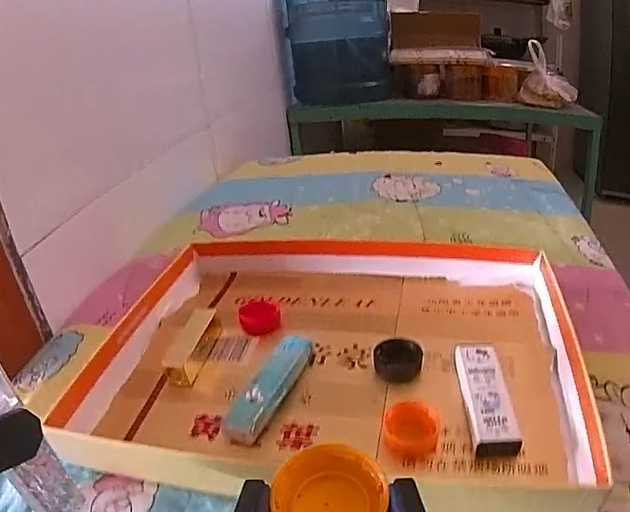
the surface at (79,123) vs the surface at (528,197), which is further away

The surface at (528,197)

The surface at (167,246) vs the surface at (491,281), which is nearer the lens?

The surface at (491,281)

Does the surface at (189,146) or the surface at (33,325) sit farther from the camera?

The surface at (189,146)

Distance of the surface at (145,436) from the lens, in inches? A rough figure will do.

10 inches

